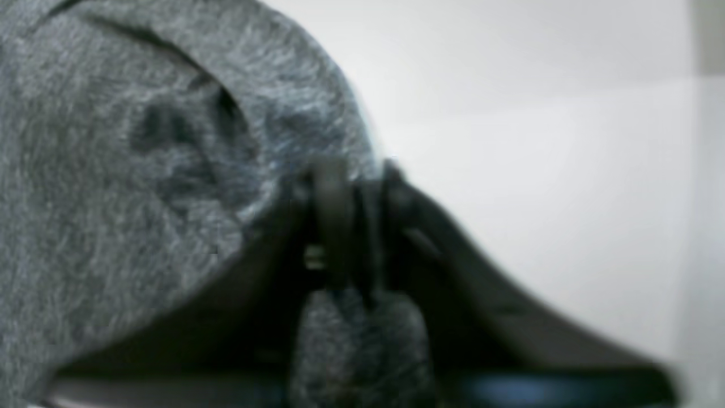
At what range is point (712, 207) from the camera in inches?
4.17

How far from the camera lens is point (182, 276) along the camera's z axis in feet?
0.397

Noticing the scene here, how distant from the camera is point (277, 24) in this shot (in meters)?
0.133

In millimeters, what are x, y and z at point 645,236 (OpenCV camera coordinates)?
(98, 11, 107)

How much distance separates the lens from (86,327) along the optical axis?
0.126 meters

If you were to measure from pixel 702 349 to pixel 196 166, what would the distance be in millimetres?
189

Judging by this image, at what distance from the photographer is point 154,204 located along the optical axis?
0.126m

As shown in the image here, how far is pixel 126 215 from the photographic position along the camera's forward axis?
127 mm

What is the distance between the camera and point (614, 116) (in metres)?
0.116

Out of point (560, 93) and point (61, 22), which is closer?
point (560, 93)

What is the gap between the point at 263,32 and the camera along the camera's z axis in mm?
132

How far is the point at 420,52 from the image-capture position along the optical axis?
0.130 meters

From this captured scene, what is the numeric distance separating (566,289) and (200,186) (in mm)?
141

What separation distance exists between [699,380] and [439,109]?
12.6 cm

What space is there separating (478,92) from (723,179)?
0.090 metres

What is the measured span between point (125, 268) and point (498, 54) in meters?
0.175

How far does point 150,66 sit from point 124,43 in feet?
0.064

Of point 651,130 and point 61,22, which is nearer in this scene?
point 651,130

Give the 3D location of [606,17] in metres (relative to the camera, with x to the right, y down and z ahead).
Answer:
(0.097, -0.075, 0.122)

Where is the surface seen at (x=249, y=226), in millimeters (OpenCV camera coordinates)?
(-43, 8, 118)
